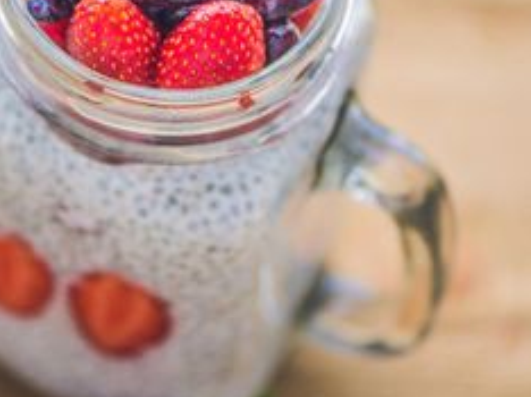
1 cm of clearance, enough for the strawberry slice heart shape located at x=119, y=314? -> No.
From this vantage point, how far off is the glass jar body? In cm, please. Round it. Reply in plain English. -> Around 43 cm.
